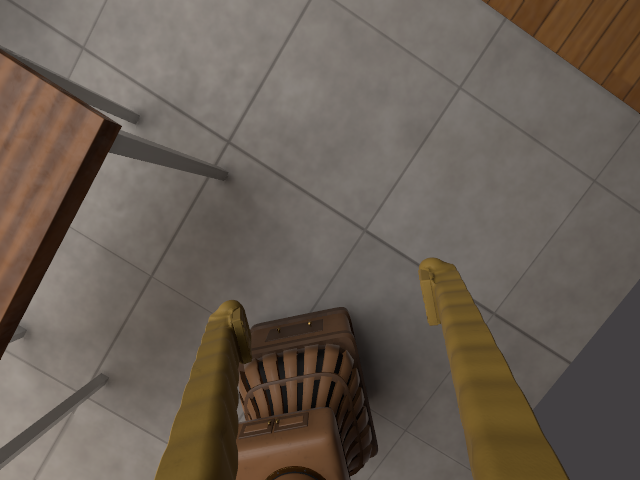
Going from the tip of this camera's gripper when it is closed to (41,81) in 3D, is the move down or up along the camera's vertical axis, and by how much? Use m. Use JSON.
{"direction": "up", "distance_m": 0.363}

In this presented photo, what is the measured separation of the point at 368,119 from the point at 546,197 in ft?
3.126

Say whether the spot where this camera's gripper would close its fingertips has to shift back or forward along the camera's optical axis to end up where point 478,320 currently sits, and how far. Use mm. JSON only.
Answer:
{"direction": "back", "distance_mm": 104}

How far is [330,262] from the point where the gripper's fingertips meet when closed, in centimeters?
118.7

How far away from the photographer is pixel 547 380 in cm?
147.0

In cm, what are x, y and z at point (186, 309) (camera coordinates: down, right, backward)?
(36.6, -70.4, -145.6)

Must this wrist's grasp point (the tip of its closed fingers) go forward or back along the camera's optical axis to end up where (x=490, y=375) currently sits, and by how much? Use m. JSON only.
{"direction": "back", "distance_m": 0.139}

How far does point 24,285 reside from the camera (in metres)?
0.608

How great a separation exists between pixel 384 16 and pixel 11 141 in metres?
1.425

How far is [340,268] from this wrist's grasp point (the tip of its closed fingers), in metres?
1.195

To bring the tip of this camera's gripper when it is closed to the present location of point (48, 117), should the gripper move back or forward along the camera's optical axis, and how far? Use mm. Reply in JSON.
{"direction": "forward", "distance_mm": 324}

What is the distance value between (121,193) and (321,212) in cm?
100.9

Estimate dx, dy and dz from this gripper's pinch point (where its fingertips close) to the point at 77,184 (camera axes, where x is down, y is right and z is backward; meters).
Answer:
(-0.168, -0.521, -0.354)

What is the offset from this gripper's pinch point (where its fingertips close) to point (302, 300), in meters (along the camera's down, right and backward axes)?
(0.264, -0.102, -1.212)

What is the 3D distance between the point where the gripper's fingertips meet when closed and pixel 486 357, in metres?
0.140

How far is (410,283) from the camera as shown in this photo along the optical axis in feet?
4.655

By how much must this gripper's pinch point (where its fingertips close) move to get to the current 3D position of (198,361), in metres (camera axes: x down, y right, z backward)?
(0.012, -0.074, 0.084)

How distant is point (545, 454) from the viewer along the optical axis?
6.1 cm

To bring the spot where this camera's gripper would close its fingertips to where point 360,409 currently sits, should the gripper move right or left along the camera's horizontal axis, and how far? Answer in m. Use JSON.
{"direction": "right", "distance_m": 0.144}

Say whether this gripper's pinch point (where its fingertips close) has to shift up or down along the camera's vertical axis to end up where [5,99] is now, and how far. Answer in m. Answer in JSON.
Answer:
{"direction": "up", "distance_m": 0.331}
